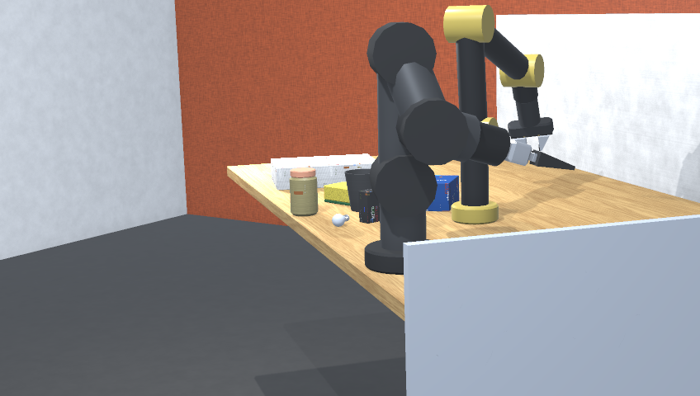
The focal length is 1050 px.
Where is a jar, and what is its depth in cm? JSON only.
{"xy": [303, 191], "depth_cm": 227.4}
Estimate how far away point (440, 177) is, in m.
2.361
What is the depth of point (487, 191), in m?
2.171
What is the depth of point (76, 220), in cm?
554.9
